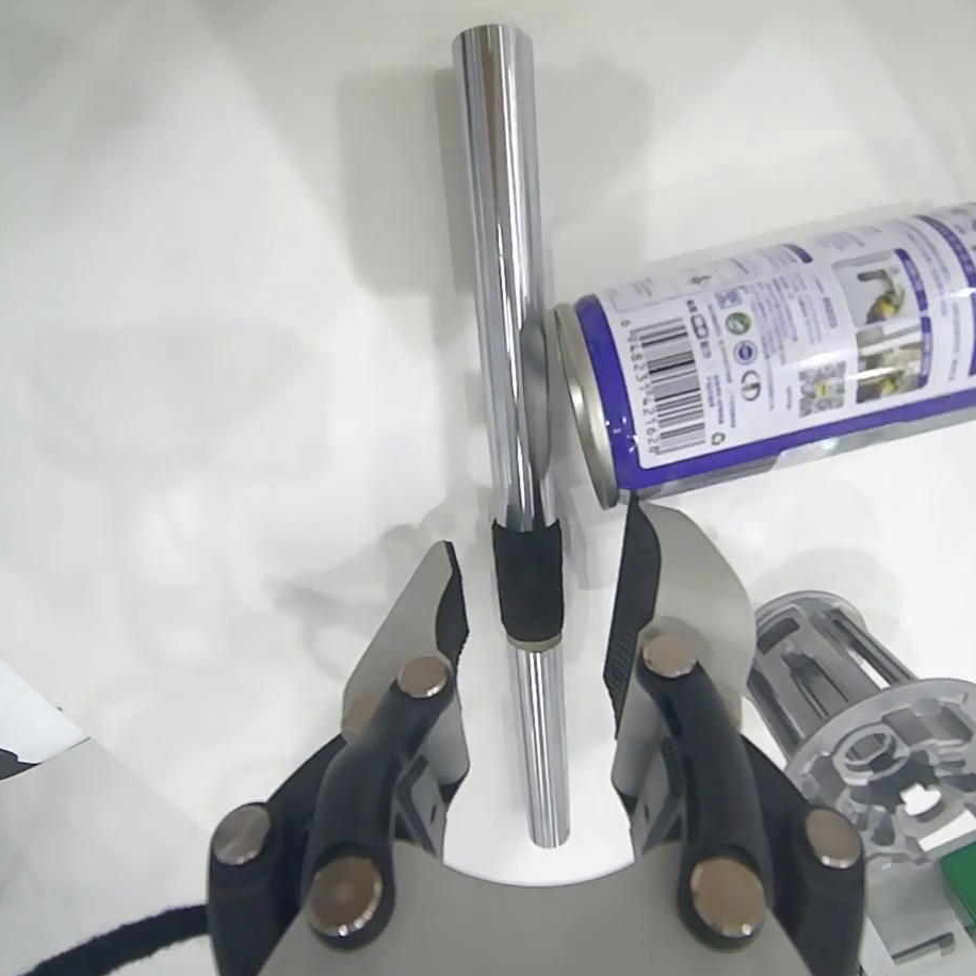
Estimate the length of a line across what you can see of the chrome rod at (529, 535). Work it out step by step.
Real size ≈ 22.5 cm
Opposite edges: (490, 25), (553, 847)
Size in the image = √((553 - 490)² + (847 - 25)²) = 824 px
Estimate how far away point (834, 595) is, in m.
0.166
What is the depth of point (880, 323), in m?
0.090
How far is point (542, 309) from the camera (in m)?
0.116
